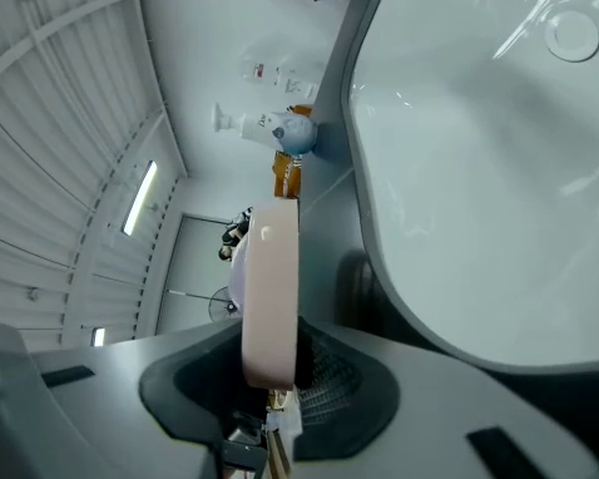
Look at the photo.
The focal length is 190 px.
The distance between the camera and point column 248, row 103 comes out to 8.3 feet.
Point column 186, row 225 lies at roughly 12.8 feet from the camera.
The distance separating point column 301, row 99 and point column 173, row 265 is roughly 13.2 feet.
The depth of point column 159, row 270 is 11.0 feet.
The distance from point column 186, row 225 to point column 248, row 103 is 9.8 feet.
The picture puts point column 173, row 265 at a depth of 11.8 feet.
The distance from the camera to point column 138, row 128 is 6.7 feet.
